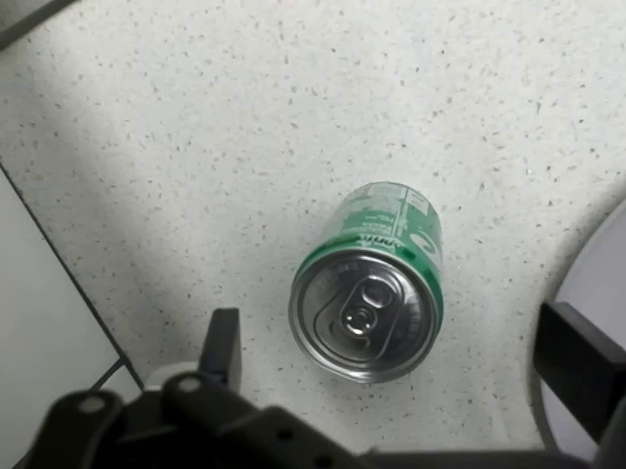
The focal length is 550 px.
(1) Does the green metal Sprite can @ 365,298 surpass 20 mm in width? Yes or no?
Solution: Yes.
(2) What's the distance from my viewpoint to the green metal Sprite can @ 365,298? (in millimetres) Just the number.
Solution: 195
